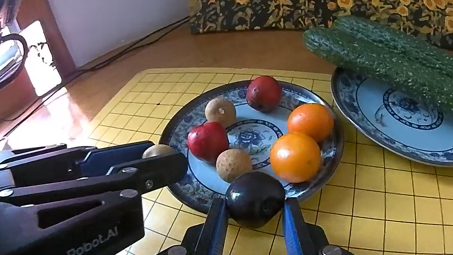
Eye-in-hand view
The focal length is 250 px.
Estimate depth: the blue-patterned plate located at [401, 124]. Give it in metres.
0.192
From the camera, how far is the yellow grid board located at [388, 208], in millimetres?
148
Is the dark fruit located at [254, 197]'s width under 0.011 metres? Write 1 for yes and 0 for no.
0
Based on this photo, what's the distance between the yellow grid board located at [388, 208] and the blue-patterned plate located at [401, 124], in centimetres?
8.4
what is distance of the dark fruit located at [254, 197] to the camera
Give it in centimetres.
11.1
